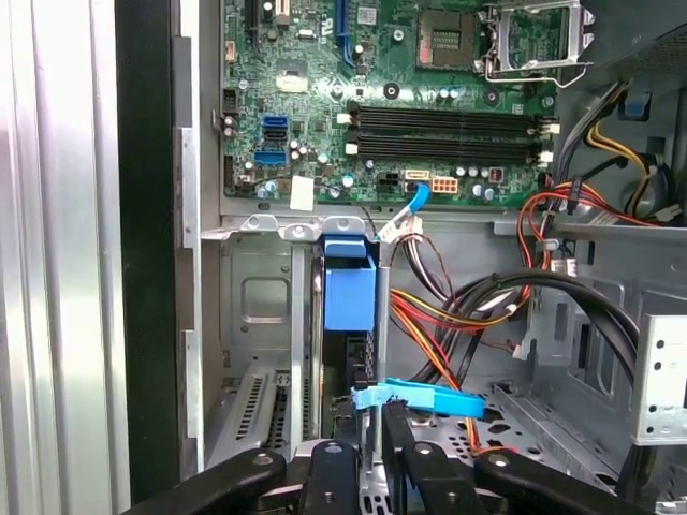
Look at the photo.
Q1. Estimate how far from the lens the disk seen at column 350, row 310 is. Round it.
A1. 18 cm

Q2. Estimate how far from the lens the spot at column 84, row 189 is. Round it.
A2. 32 cm

Q3. Estimate how far from the lens the spot at column 415, row 256 is. Round it.
A3. 31 cm

